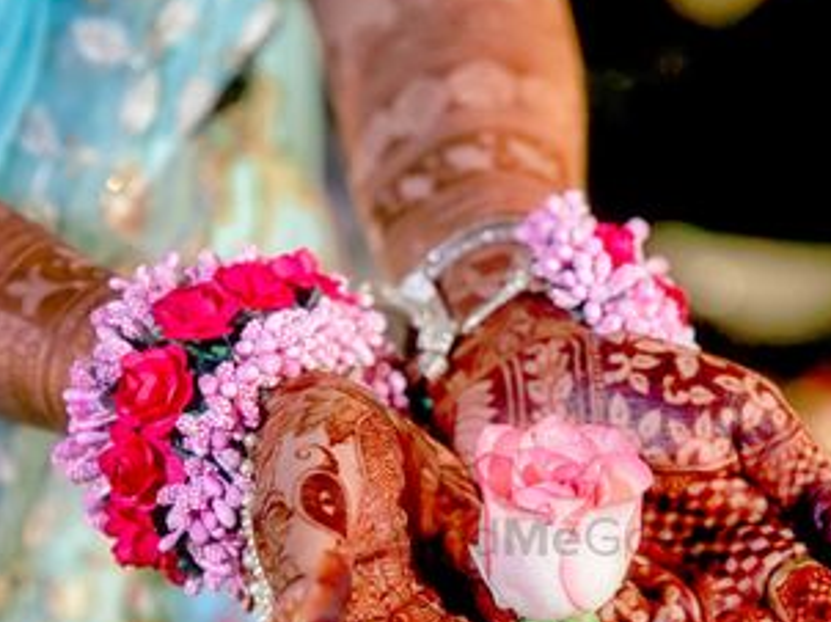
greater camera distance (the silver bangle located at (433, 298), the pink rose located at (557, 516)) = The silver bangle
